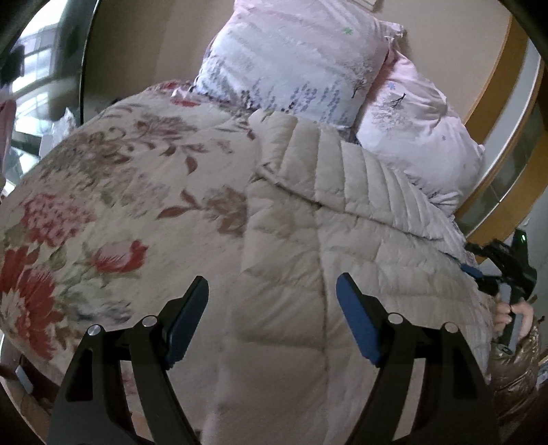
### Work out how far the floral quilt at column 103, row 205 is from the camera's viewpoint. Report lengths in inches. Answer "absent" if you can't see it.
Approx. 5.5 inches.

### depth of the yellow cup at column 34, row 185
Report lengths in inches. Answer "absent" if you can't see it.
absent

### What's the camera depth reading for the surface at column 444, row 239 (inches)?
Approx. 13.1 inches.

